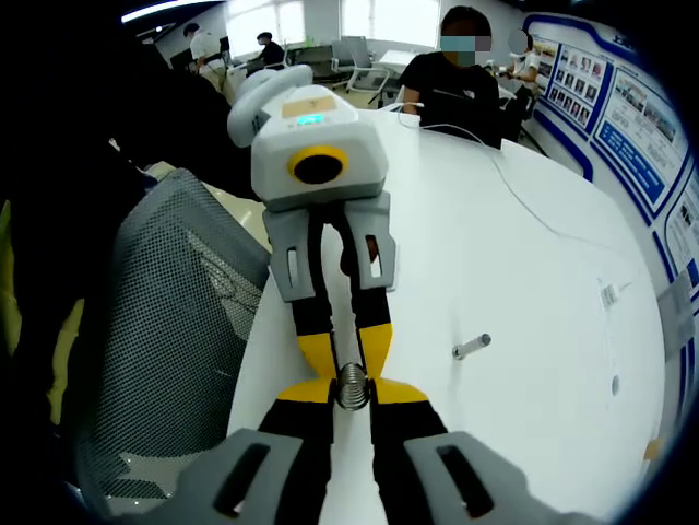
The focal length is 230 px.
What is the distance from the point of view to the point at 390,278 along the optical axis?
0.454 feet

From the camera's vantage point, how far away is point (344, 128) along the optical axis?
0.279ft

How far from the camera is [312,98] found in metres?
0.09

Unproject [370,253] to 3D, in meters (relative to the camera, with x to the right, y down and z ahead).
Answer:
(0.011, -0.011, 0.146)

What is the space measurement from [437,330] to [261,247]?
0.23 metres

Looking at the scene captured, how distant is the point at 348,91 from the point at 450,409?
3.66 metres

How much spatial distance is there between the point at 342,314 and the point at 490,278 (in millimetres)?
196

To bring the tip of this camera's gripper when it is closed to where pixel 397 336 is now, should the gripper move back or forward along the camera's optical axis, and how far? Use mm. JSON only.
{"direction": "forward", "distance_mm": 104}

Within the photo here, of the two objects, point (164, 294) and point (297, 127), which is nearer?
point (297, 127)

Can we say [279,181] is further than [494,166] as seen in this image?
No

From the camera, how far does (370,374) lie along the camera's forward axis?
132mm

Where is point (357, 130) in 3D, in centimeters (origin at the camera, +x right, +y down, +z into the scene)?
(0.2, -6.0, 8.7)

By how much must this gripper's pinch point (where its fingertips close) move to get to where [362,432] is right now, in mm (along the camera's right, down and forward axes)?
(4, 91, 53)

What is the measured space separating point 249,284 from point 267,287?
3.3 centimetres

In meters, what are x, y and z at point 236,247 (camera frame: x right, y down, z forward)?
(-0.132, -0.026, 0.236)

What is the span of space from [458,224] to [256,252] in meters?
0.28

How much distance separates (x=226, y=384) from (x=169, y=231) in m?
0.18

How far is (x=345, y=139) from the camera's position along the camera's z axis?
0.289ft

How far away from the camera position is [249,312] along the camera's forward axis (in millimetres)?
274

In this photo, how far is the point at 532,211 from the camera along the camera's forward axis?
1.103ft

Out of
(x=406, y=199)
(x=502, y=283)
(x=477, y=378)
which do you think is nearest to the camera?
(x=477, y=378)

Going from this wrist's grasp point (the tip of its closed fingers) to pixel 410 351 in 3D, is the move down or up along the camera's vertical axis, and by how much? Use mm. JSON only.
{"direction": "down", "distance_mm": 21}

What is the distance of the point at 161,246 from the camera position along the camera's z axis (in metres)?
0.16

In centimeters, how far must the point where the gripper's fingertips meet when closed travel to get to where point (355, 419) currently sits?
9.9

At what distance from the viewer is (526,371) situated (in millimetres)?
198

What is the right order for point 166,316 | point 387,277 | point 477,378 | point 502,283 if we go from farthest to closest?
1. point 502,283
2. point 477,378
3. point 166,316
4. point 387,277

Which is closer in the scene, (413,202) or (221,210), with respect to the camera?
(221,210)
